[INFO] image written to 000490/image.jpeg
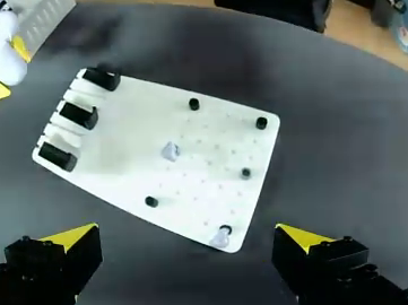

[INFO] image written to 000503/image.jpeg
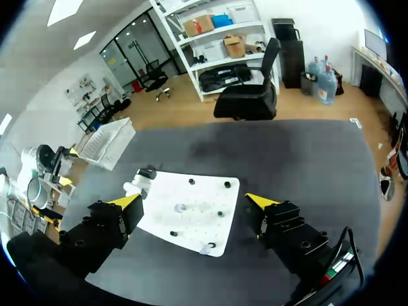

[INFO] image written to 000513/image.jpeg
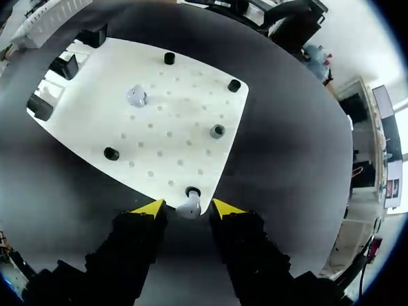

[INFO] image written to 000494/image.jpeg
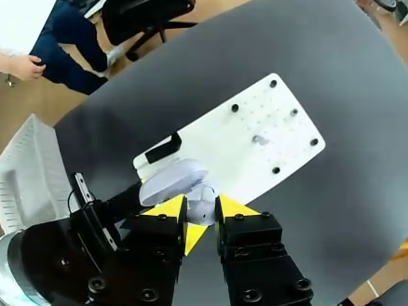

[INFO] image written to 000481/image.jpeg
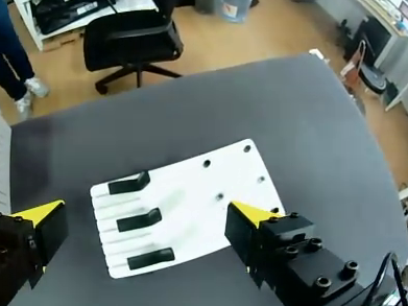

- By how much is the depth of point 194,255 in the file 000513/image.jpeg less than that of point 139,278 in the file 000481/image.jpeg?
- 16.8 centimetres.
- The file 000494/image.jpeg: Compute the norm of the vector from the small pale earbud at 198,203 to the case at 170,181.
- About 2.1 centimetres.
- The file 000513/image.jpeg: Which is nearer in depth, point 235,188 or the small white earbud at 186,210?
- The small white earbud at 186,210.
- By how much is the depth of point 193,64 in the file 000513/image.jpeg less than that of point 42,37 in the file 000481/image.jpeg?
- 117.7 centimetres.
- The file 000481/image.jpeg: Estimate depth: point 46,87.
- About 124.3 centimetres.
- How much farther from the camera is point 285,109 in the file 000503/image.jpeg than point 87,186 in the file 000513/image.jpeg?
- 129.2 centimetres.
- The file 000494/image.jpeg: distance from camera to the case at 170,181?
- About 11.7 centimetres.
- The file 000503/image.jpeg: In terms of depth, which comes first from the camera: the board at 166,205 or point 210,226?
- Point 210,226.
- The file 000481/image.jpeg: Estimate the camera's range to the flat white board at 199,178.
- About 36.6 centimetres.
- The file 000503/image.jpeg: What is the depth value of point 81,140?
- About 278.3 centimetres.
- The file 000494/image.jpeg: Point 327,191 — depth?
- About 28.5 centimetres.
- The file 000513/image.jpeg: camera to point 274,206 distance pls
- About 15.5 centimetres.
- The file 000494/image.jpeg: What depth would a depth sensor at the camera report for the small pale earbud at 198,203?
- About 11.6 centimetres.
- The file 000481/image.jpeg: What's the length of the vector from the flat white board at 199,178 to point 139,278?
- About 19.0 centimetres.
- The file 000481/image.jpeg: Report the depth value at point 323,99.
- About 49.0 centimetres.
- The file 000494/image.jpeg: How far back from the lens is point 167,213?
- About 9.5 centimetres.
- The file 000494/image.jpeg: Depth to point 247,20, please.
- About 33.5 centimetres.
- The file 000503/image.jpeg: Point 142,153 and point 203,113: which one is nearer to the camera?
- Point 142,153.
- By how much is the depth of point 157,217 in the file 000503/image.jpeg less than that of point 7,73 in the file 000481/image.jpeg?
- 60.3 centimetres.
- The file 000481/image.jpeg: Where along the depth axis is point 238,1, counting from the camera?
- About 159.9 centimetres.
